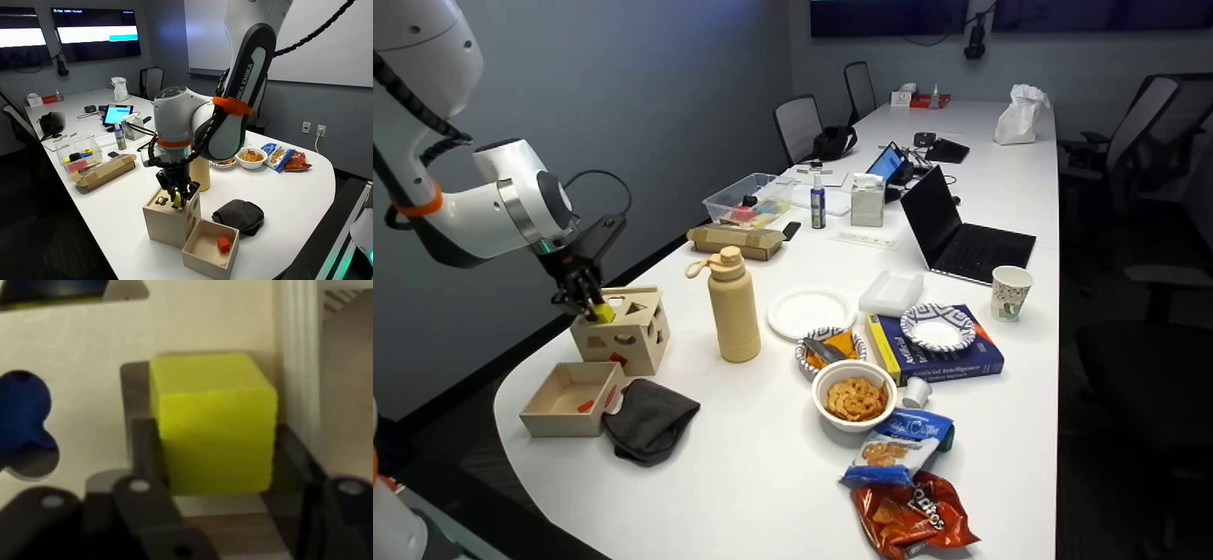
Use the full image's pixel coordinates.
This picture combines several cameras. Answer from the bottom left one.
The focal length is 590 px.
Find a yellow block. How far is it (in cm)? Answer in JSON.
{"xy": [216, 440], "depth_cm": 15.7}
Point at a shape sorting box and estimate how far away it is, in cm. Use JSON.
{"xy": [81, 339], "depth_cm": 18.4}
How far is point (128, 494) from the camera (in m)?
0.12
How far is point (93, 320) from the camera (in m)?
0.18
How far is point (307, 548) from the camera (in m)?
0.14
